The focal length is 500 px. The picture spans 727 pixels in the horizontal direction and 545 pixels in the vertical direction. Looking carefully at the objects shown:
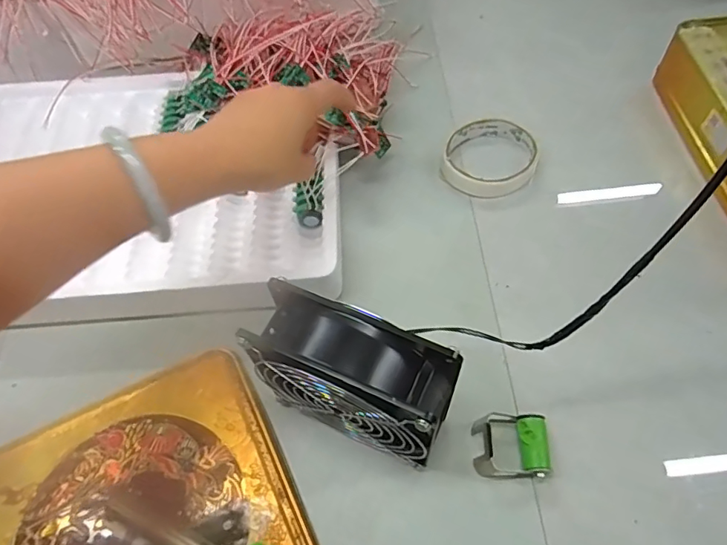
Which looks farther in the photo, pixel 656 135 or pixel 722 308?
pixel 656 135

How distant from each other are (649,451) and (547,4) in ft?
1.684

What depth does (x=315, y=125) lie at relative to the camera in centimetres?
39.1

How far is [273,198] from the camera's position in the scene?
45.9 cm

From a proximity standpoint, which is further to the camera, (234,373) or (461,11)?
(461,11)

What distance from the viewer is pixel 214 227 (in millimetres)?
419

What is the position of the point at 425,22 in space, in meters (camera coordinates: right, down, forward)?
(0.073, -0.296, 0.594)

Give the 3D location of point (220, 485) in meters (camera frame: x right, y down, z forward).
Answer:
(-0.094, 0.140, 0.332)

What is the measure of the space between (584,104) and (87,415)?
52.2cm

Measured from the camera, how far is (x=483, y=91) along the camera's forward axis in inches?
20.91

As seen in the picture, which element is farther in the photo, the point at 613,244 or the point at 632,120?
the point at 632,120

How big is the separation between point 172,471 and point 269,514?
2.86 inches

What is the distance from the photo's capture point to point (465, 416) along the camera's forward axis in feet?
1.168

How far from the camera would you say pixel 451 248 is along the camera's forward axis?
432 mm

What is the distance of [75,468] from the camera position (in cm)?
34.3

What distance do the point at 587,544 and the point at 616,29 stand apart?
526 millimetres

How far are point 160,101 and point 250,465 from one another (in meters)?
0.367

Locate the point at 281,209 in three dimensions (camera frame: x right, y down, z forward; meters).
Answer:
(-0.073, -0.056, 0.448)

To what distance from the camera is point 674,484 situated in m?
0.321

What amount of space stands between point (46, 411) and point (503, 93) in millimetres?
508

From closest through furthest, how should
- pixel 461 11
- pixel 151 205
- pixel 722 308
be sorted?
pixel 151 205 < pixel 722 308 < pixel 461 11

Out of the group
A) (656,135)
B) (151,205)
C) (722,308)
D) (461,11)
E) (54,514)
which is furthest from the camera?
(461,11)

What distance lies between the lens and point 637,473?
32.5 cm
